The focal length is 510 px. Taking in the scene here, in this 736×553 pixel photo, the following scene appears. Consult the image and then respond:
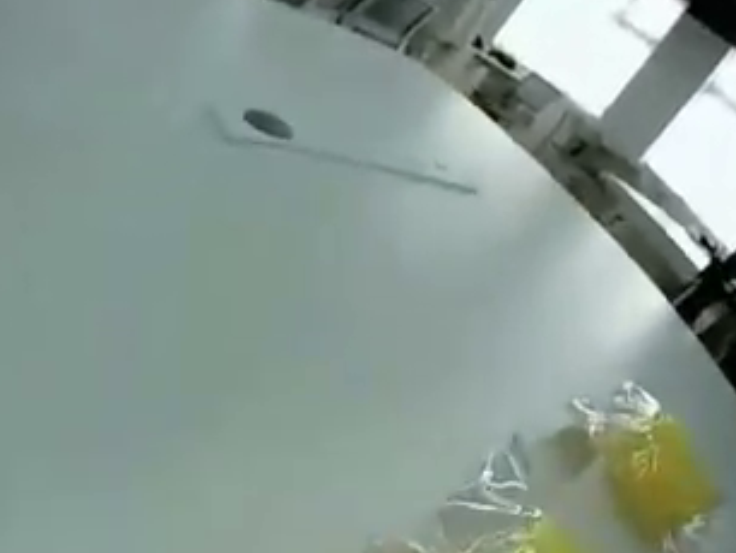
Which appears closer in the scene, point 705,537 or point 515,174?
point 705,537

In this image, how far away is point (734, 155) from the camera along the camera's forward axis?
3810 millimetres

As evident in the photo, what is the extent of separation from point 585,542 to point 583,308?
10.98 inches

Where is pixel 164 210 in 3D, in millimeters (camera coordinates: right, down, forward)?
(-97, -33, 230)

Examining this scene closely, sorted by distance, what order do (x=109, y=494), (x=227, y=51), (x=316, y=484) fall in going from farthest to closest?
(x=227, y=51), (x=316, y=484), (x=109, y=494)

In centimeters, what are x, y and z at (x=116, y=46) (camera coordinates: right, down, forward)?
(-20.1, -19.2, 34.8)

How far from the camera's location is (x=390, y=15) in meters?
2.843

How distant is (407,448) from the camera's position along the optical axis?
0.199 m

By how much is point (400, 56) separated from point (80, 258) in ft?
3.283

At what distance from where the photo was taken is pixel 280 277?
23.8cm

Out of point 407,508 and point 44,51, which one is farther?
point 44,51

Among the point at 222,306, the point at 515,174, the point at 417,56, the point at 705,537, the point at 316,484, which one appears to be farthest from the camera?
the point at 417,56

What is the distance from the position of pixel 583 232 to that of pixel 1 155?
0.716 metres

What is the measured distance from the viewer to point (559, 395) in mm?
303

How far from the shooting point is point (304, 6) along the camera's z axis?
2.166 meters

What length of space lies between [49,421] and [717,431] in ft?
2.003

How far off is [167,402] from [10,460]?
57mm

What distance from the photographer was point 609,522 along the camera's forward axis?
233 mm

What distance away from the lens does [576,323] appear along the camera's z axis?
1.358 ft

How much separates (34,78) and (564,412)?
395mm

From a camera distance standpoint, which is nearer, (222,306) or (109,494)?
(109,494)

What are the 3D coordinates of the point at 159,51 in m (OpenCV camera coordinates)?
(-0.175, -0.196, 0.380)

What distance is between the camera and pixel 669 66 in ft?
13.711
